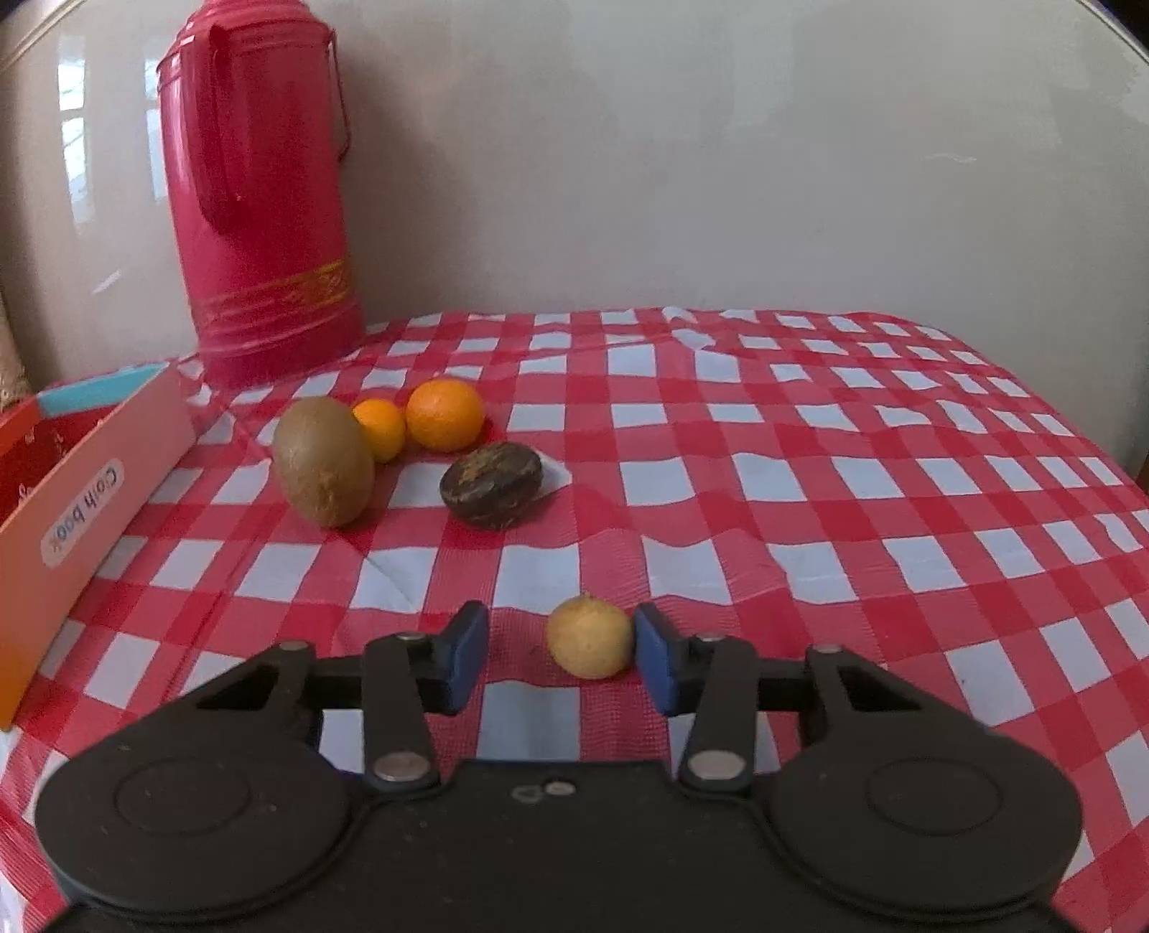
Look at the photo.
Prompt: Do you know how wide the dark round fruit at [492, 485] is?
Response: 1.6 in

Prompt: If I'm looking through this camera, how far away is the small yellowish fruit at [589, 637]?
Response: 5.8 in

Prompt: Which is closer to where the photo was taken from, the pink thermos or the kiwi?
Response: the kiwi

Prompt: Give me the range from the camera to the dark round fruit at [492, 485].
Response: 8.0 in

